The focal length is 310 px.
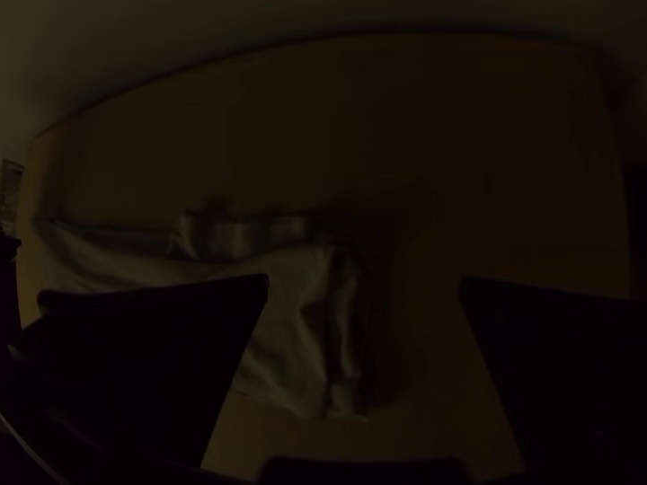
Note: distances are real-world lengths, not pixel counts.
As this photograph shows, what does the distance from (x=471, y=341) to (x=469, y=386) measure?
5.0 cm

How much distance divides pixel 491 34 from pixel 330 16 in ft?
0.65

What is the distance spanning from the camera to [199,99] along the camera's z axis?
34.6 cm

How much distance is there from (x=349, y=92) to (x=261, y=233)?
0.17 meters

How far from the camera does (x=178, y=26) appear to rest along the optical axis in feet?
0.97

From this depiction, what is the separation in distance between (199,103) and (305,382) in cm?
34.3

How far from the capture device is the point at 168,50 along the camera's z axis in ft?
1.13

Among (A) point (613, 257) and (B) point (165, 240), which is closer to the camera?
(A) point (613, 257)

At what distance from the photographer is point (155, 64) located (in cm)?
36.8

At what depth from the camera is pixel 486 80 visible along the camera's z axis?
26.1cm

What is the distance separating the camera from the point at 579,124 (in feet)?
0.76

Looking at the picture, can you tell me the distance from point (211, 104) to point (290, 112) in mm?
113

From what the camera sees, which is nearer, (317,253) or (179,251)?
(317,253)

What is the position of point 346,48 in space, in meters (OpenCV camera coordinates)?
(0.021, -0.219, 0.300)

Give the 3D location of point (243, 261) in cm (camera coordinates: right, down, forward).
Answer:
(-8.1, 2.0, 30.4)

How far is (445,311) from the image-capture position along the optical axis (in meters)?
0.27

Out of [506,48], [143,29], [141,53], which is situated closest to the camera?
[506,48]

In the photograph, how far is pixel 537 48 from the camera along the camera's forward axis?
0.24 m

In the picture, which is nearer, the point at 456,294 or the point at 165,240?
the point at 456,294

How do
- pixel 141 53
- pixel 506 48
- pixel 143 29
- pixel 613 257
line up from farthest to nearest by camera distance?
pixel 141 53 → pixel 143 29 → pixel 506 48 → pixel 613 257

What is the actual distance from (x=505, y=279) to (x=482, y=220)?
0.06 metres

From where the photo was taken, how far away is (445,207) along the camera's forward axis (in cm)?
27.2

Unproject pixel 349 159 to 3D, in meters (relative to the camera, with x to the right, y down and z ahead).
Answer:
(0.024, -0.081, 0.295)
